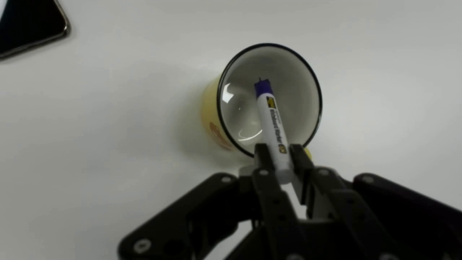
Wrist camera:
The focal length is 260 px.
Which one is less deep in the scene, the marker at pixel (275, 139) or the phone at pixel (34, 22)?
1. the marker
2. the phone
1
